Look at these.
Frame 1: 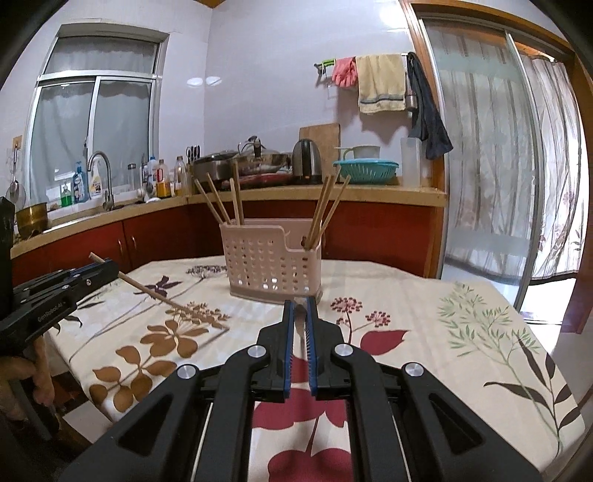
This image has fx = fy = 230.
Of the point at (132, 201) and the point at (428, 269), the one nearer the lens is the point at (428, 269).
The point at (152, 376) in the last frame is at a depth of twenty-two centimetres.
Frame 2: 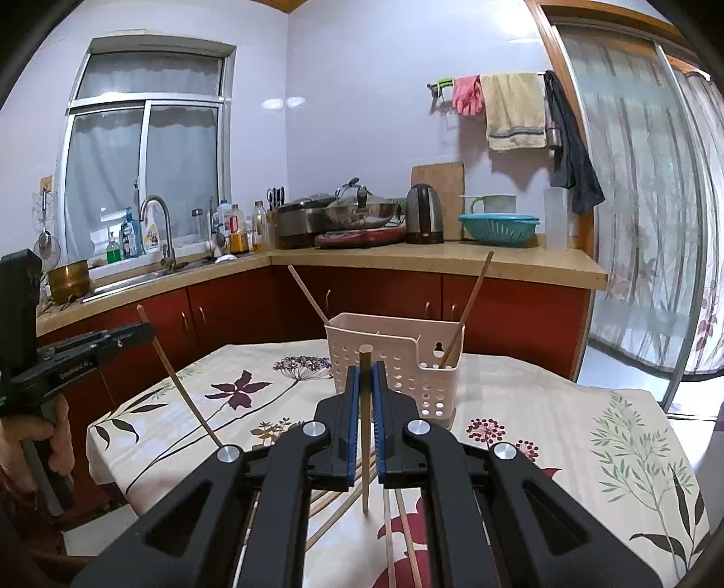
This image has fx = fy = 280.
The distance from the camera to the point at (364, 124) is one hundred twenty-six centimetres.
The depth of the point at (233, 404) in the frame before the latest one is five centimetres.
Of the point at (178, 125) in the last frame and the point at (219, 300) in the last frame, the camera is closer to the point at (219, 300) in the last frame.
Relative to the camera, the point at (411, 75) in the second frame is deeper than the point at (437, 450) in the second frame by ninety-six centimetres.
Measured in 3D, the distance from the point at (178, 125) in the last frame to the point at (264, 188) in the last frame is seventy-eight centimetres.
